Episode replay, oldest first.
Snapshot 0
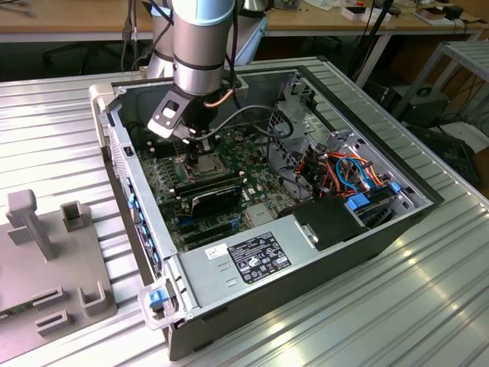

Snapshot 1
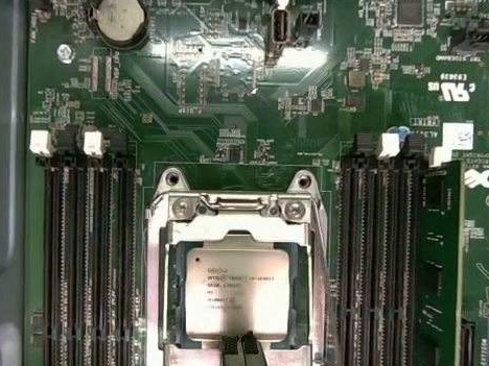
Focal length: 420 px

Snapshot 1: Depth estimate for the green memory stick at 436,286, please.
About 16.2 centimeters
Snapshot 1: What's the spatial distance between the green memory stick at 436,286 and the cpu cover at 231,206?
About 8.5 centimeters
